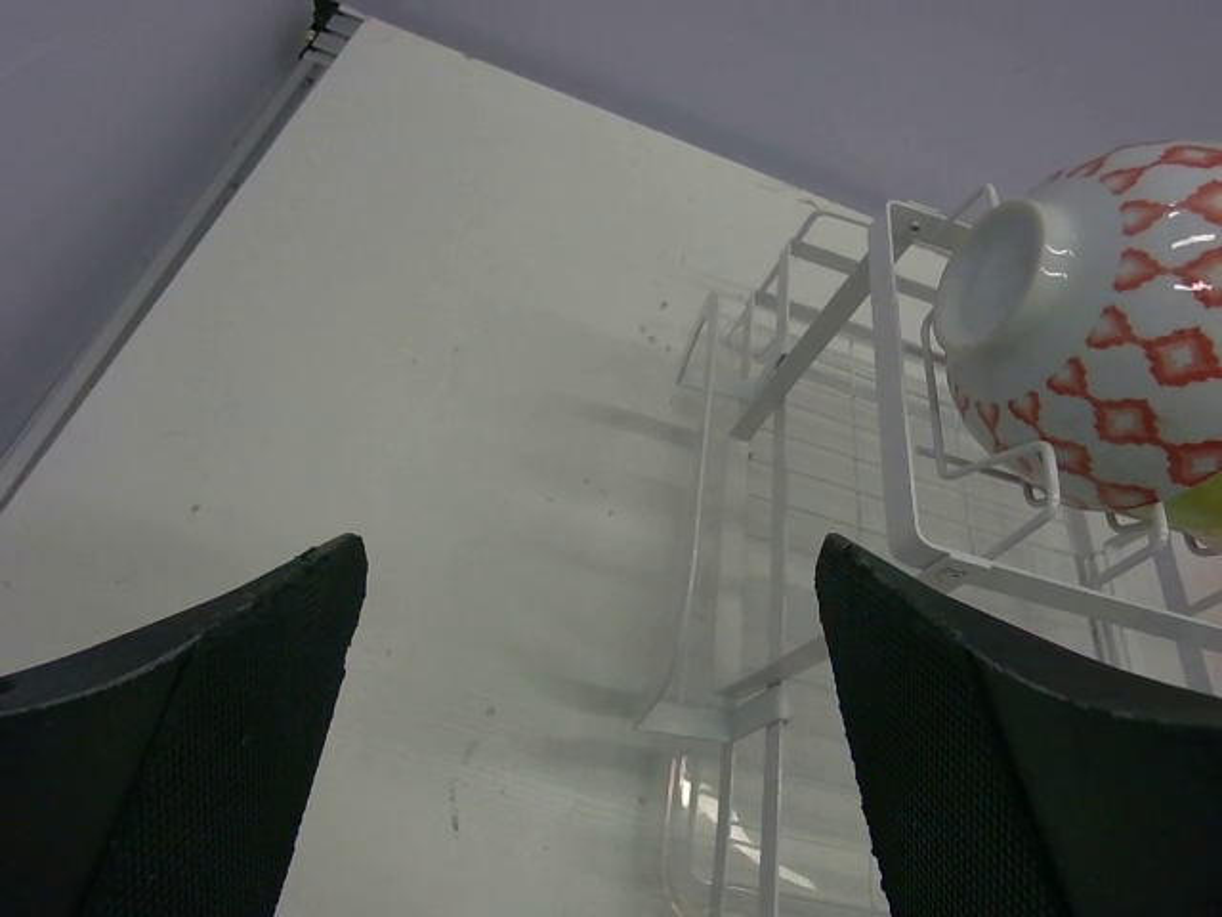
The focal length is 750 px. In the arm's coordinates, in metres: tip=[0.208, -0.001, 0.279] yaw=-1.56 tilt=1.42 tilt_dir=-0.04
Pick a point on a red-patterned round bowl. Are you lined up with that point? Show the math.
Red-patterned round bowl: at (1079, 297)
Going straight down, the gripper lands at: (450, 797)
Offset right in the picture: about 0.132 m
Offset up in the picture: about 0.089 m
Picture right, in the arm's axes = (cos(yaw), sin(yaw)) = (cos(-1.56), sin(-1.56)) = (0.011, -1.000)
Picture up, in the arm's axes = (-sin(yaw), cos(yaw)) = (1.000, 0.011)
Move = offset right * picture right + offset up * picture up = 0.132 * (0.011, -1.000) + 0.089 * (1.000, 0.011) = (0.090, -0.131) m
Target = tip + move = (0.208, -0.001) + (0.090, -0.131) = (0.298, -0.132) m
Length of the move = sqrt(0.090^2 + (-0.131)^2) = 0.159 m
Lined up (within 0.02 m)? 0.159 >= 0.02, so no
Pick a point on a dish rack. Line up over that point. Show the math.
Dish rack: at (833, 430)
Going straight down, the gripper lands at: (450, 797)
Offset right in the picture: about 0.253 m
Offset up in the picture: about 0.261 m
Picture right, in the arm's axes = (cos(yaw), sin(yaw)) = (cos(-1.56), sin(-1.56)) = (0.011, -1.000)
Picture up, in the arm's axes = (-sin(yaw), cos(yaw)) = (1.000, 0.011)
Move = offset right * picture right + offset up * picture up = 0.253 * (0.011, -1.000) + 0.261 * (1.000, 0.011) = (0.264, -0.250) m
Target = tip + move = (0.208, -0.001) + (0.264, -0.250) = (0.472, -0.251) m
Length of the move = sqrt(0.264^2 + (-0.250)^2) = 0.364 m
Lined up already (within 0.02 m)? 0.364 >= 0.02, so no
